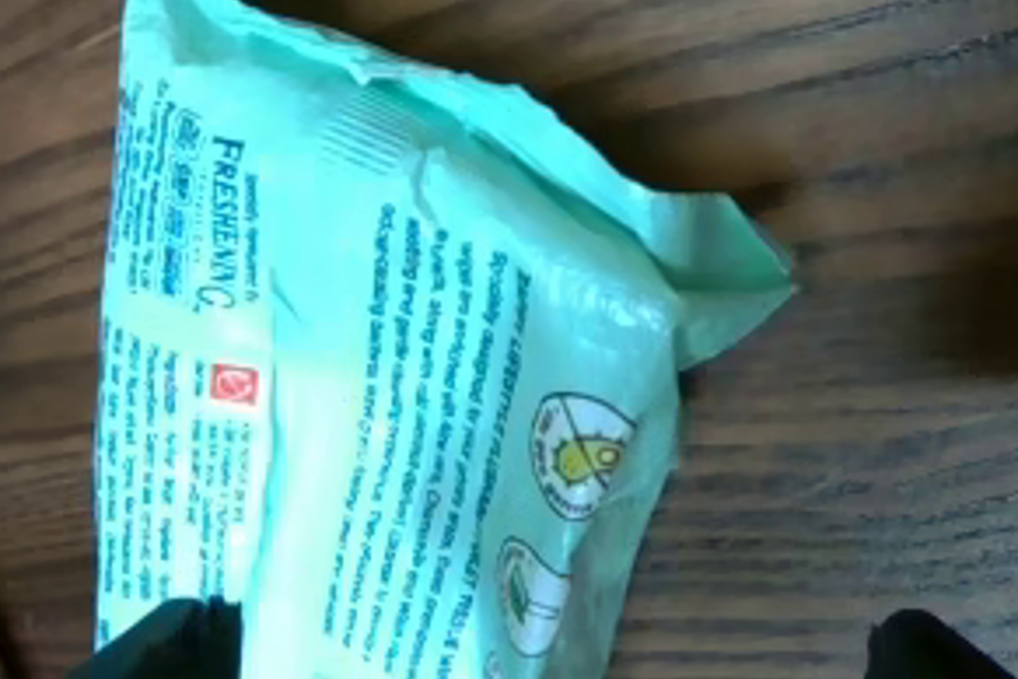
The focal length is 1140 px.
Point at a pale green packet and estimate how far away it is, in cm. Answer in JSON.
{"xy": [414, 306], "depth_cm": 10.8}
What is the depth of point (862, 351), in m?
0.120
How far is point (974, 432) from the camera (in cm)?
11.7
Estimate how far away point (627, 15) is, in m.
0.120
